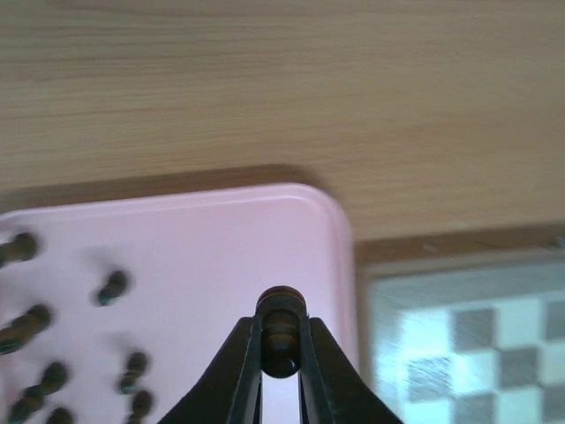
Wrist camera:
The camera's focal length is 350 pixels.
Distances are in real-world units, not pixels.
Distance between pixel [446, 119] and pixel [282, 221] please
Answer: Close to 12.4 centimetres.
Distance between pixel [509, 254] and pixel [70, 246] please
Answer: Close to 28.1 centimetres.
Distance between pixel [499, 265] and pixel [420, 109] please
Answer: Close to 10.9 centimetres.
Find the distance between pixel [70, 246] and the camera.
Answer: The camera is 20.8 centimetres from pixel [70, 246].
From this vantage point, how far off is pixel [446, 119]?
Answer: I'd say 22.1 centimetres.
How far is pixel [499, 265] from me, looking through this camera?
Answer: The camera is 21.3 centimetres from pixel [499, 265].
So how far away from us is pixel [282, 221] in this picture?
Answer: The depth is 21.8 centimetres.
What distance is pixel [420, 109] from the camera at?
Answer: Roughly 21.8 centimetres.
